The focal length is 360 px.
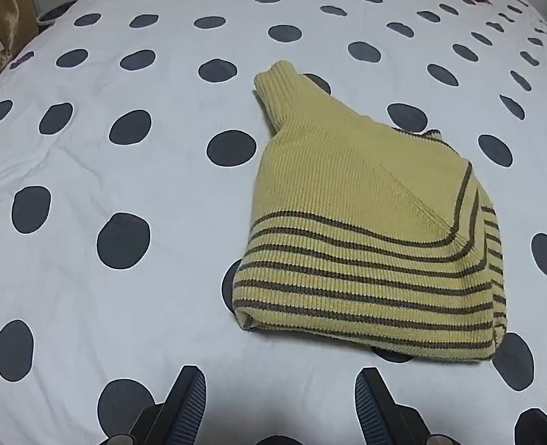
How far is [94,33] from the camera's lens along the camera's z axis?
0.58 m

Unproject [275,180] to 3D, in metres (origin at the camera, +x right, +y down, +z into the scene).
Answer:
(0.002, -0.039, 0.330)

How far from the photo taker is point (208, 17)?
0.61 meters

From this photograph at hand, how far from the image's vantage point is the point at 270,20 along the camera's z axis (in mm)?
609

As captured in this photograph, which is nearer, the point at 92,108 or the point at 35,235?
the point at 35,235

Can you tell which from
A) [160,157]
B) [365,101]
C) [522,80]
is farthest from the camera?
[522,80]

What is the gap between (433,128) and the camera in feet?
1.52

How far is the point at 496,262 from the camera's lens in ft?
1.05

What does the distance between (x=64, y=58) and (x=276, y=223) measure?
550 mm

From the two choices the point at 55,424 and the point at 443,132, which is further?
the point at 443,132

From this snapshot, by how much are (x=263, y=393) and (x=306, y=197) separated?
17.2cm

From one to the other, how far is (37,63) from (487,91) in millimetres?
827

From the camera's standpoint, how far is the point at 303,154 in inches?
13.62

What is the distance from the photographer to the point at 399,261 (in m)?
0.29

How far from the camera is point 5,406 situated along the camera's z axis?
0.831 ft

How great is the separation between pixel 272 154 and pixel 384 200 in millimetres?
118

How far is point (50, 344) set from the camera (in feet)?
0.93

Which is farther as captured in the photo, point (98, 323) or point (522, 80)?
point (522, 80)

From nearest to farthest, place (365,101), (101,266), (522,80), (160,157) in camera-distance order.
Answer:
(101,266), (160,157), (365,101), (522,80)

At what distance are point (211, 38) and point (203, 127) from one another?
0.795 ft

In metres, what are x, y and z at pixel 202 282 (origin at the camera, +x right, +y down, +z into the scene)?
(-0.067, 0.055, 0.327)

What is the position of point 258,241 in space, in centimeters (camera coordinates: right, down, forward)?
(-1.3, 1.6, 30.2)

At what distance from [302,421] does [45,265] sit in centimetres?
30.4
